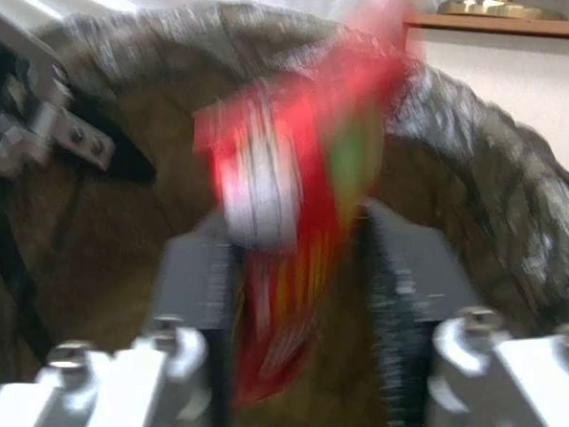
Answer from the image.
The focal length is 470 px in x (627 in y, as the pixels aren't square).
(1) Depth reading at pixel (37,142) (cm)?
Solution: About 20.0cm
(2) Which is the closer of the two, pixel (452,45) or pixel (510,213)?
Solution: Pixel (510,213)
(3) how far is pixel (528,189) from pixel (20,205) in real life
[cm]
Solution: About 22.2cm
